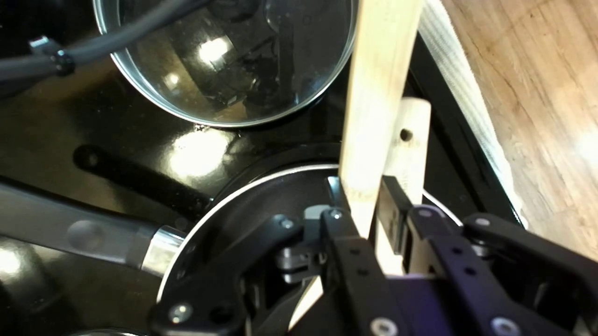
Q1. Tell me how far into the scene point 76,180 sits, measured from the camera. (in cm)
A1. 29.7

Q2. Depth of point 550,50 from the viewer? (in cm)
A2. 120.1

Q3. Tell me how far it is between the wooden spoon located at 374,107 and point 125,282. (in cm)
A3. 26.7

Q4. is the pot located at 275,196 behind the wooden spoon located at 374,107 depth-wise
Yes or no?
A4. yes

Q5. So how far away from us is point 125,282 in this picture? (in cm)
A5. 29.7

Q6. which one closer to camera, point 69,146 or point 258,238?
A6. point 258,238

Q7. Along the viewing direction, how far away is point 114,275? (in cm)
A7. 29.6

